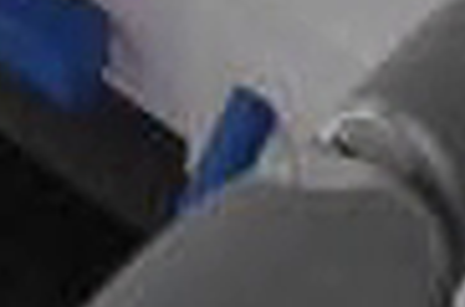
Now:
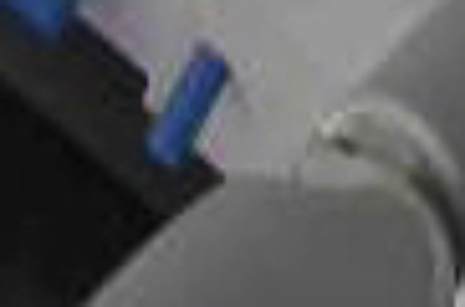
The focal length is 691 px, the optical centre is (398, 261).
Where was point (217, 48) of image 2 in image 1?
[257, 91]
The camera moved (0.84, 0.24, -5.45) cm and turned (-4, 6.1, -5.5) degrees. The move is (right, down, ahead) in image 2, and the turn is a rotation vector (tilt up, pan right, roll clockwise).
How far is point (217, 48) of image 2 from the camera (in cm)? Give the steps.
Same point in image 1: (257, 91)
Lens distortion: too large to triangulate
Depth by eye ≈ 25.2 cm
